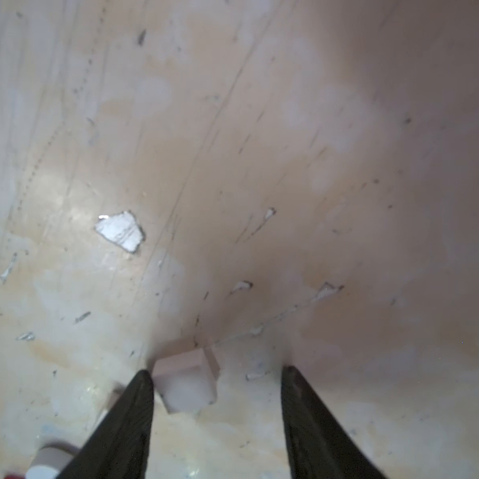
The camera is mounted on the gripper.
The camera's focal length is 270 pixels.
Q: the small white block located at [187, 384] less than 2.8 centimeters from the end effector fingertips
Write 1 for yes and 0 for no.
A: 1
